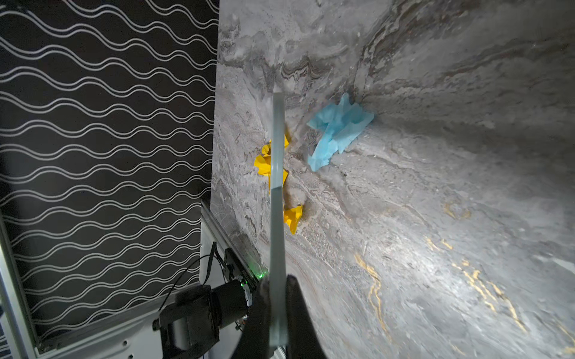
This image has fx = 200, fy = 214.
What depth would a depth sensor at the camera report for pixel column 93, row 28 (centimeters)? I'd estimate 37.0 cm.
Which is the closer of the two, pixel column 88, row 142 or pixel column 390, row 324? Pixel column 390, row 324, by the look of it.
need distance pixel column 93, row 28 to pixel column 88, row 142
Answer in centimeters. Somewhere around 20.3 cm.
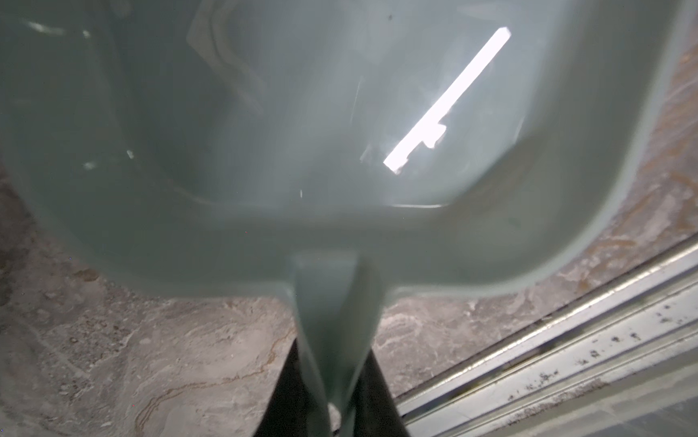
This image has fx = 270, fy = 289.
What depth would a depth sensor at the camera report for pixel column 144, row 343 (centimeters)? I'd estimate 14.7 cm.
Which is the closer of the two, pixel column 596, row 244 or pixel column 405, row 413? Pixel column 596, row 244, by the look of it.
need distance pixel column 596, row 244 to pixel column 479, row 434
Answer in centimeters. Somewhere around 13.5 cm.
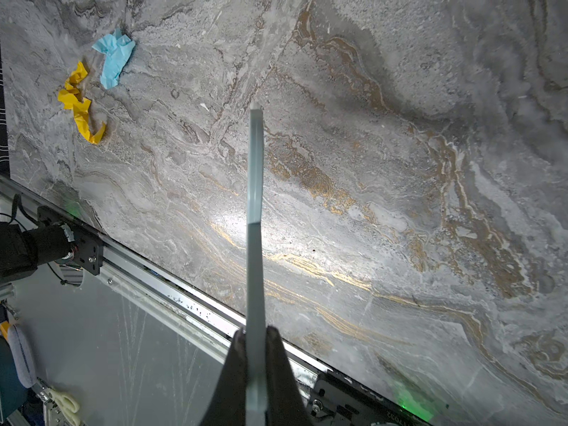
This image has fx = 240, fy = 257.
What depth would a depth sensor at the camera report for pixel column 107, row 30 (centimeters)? I'd estimate 31.8 cm.
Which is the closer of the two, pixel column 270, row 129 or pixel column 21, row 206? Pixel column 270, row 129, by the look of it.
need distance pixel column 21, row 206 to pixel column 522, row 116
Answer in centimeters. Somewhere around 76.8 cm.
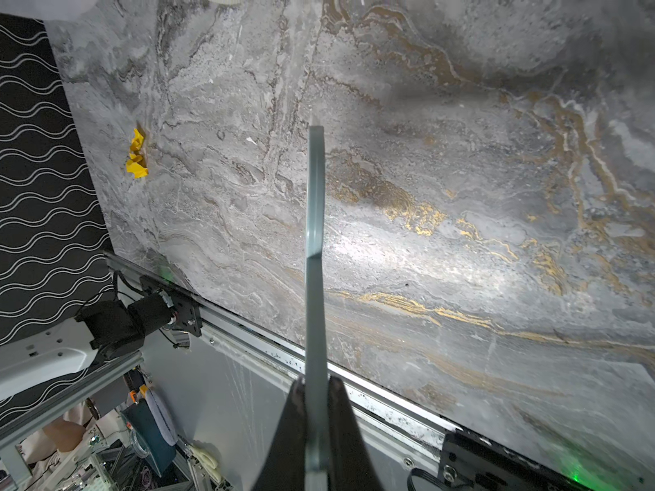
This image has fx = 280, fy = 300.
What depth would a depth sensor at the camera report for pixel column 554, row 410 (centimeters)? I'd estimate 22.0 cm.
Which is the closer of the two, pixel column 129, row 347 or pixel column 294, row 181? Pixel column 294, row 181, by the look of it.
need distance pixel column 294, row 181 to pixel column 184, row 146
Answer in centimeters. Somewhere around 19.2 cm.
